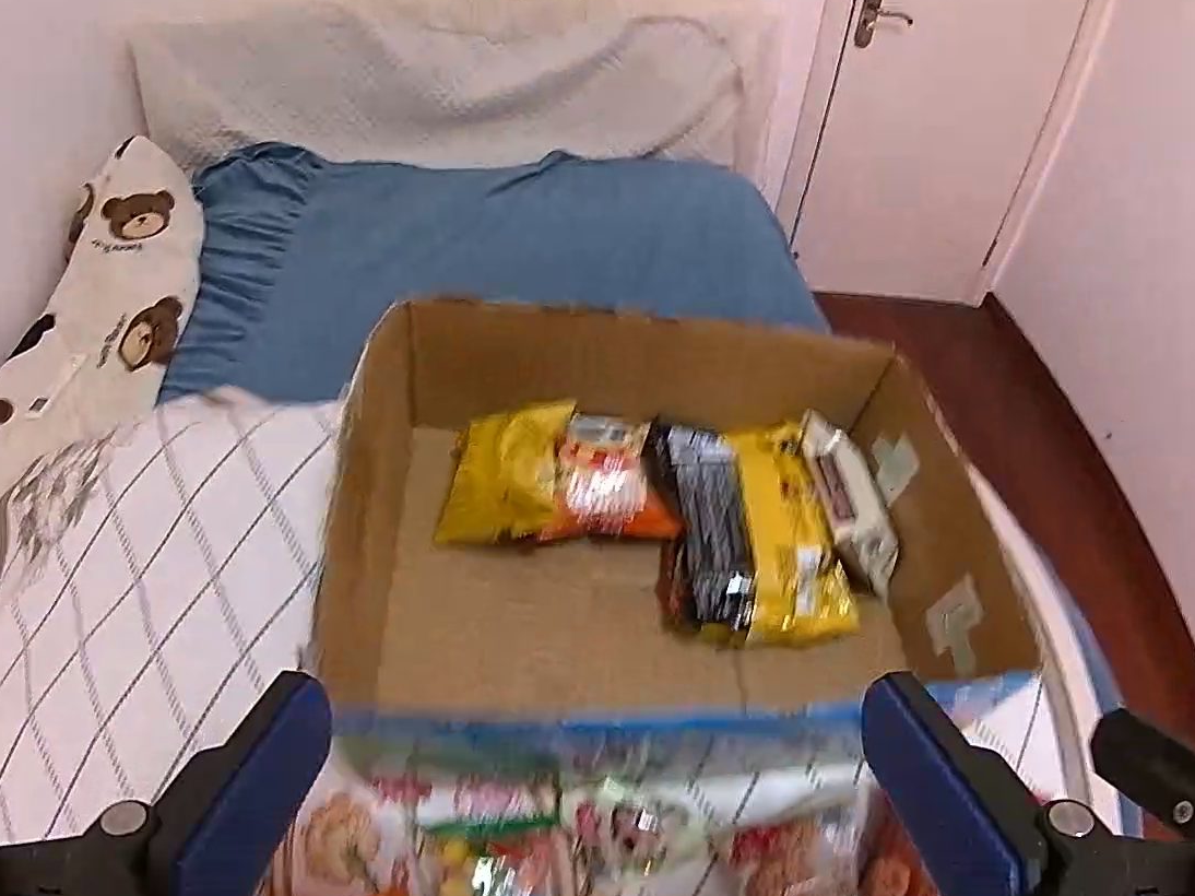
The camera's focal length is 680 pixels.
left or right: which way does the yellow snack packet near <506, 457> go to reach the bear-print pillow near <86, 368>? left
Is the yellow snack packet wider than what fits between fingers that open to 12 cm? nope
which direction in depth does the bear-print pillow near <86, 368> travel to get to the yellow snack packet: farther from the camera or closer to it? closer
